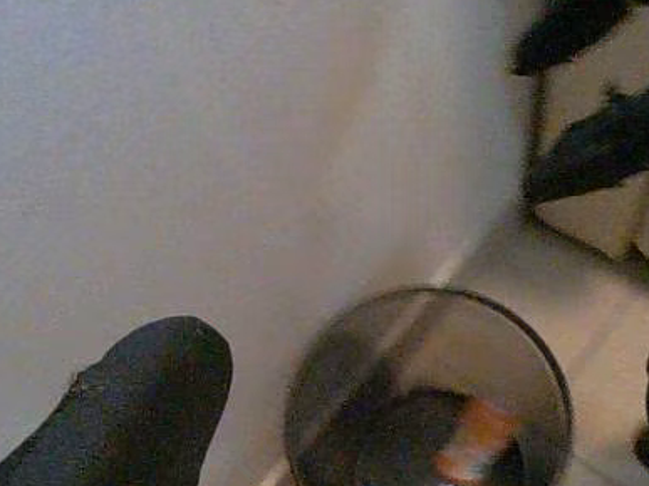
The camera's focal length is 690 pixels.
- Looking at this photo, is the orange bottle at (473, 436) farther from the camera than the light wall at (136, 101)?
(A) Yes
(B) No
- (A) Yes
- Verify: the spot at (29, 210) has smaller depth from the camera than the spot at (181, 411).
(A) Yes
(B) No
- (B) No
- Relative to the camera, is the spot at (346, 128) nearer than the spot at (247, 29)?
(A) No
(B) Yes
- (A) No
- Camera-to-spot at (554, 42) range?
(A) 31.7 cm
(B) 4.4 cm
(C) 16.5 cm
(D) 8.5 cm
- (A) 31.7 cm
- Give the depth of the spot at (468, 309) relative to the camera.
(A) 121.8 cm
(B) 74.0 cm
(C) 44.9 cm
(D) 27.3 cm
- (B) 74.0 cm
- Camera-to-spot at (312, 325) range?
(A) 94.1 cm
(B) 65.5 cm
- (B) 65.5 cm
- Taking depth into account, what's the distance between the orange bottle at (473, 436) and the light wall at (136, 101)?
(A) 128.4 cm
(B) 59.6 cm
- (B) 59.6 cm
